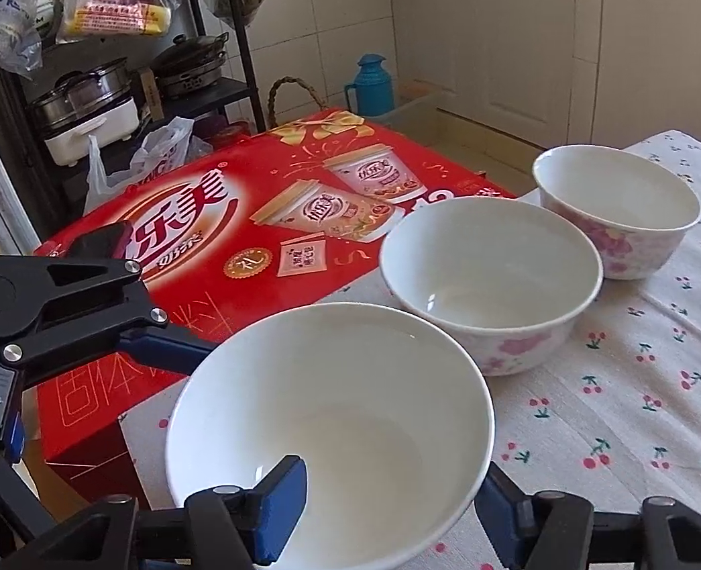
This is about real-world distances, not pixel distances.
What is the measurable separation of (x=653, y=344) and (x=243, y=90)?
1217 millimetres

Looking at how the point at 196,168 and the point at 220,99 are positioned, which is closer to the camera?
the point at 196,168

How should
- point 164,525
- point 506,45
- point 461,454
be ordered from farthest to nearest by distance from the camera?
point 506,45 → point 461,454 → point 164,525

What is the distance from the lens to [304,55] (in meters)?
1.591

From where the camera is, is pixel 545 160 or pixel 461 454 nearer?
pixel 461 454

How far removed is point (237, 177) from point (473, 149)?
1.328 meters

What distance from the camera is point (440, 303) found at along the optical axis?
278 millimetres

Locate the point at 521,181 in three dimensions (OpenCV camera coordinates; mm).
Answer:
(529, -337, 1494)

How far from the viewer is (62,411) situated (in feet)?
0.988

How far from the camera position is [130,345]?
0.174 meters

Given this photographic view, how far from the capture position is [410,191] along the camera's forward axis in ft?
1.468

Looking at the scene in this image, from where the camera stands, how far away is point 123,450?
11.85 inches

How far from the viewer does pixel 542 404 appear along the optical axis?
0.228 metres

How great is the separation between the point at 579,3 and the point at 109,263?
132.9cm

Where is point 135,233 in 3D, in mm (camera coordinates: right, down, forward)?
(-218, -57, 476)

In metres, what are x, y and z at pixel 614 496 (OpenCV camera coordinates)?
(0.115, 0.090, 0.182)

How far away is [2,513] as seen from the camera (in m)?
0.103

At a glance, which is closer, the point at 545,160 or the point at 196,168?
the point at 545,160

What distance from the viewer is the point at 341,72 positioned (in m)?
1.690

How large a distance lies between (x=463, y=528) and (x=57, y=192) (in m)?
1.218

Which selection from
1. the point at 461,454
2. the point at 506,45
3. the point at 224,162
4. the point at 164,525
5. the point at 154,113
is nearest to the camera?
the point at 164,525

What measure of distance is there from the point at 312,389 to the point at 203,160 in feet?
1.495

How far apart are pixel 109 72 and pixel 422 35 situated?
108.6 centimetres
